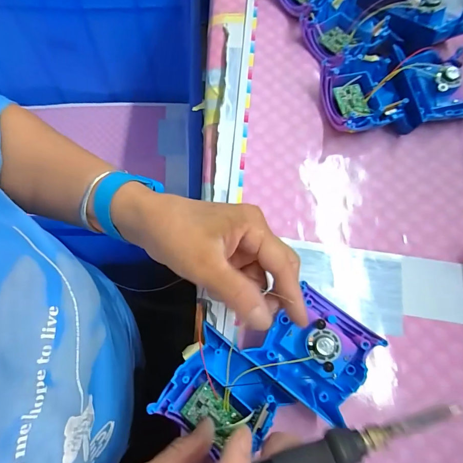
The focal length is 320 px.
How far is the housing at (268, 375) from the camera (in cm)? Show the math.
Endpoints: (316, 290), (222, 434)
Real size ≈ 14.0 cm
Size in the image = √((316 − 222)² + (434 − 290)²) = 172 px
Distance from the camera = focal length × real size / size in the image = 320 × 14.0 / 172 = 26.0 cm
